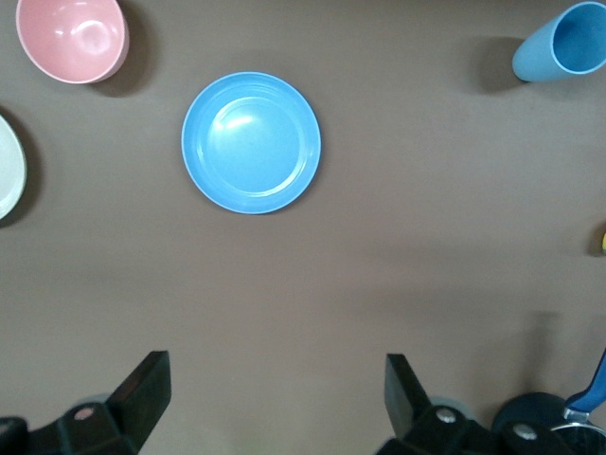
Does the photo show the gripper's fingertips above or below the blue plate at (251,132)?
below
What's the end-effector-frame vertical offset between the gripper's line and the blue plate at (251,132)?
157 millimetres up
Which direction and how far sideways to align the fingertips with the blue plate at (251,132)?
64 millimetres to the left
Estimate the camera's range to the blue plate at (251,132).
535 millimetres
